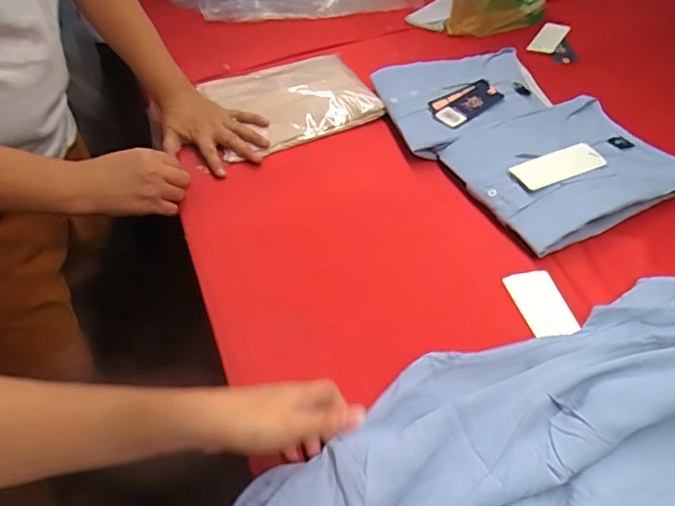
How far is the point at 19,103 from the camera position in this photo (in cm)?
68.3

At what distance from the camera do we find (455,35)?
1017mm

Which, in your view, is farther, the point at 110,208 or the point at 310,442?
the point at 110,208

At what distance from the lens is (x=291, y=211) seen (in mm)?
774

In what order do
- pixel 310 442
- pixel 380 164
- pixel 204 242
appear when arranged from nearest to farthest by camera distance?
pixel 310 442 → pixel 204 242 → pixel 380 164

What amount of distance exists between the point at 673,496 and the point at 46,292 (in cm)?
83.1

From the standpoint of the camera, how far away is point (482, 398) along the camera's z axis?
1.572 feet

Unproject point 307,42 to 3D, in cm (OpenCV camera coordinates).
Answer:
(-6.1, -42.1, 104.5)

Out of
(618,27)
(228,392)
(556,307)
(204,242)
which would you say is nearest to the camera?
(228,392)

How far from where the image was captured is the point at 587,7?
1.08 m

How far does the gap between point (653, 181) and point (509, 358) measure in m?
0.34

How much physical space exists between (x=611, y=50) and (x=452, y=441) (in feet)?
2.76

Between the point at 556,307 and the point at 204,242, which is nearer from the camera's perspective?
the point at 556,307

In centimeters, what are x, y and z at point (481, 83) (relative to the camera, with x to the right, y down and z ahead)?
(22.2, -26.2, 80.8)

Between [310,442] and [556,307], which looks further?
[556,307]

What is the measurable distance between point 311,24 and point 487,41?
1.228 feet

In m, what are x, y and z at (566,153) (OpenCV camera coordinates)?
(0.295, -0.128, 0.675)

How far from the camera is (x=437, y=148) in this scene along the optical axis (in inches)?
28.80

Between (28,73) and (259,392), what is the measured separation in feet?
1.84

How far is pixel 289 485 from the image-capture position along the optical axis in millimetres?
419

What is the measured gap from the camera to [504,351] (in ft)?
1.67

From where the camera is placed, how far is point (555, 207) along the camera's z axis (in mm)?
612

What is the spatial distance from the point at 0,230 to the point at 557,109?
81.0 centimetres
